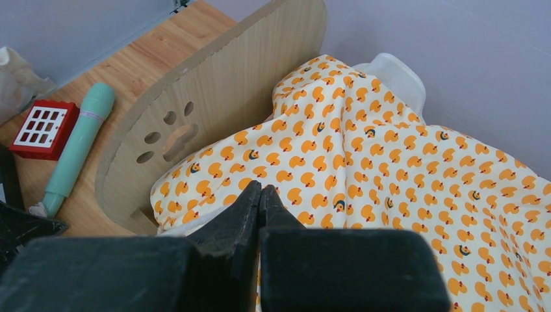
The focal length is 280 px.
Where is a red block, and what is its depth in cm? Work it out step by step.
Position in the image: (39, 143)
Edges: (31, 158), (58, 101)
Apparent size = √((58 − 31)² + (158 − 101)²) = 63 px
Real size ≈ 10.2 cm
Distance = focal length × real size ÷ apparent size = 280 × 10.2 ÷ 63 = 45.3 cm
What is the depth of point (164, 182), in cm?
29.6
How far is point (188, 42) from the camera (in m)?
0.601
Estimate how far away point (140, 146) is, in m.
0.251
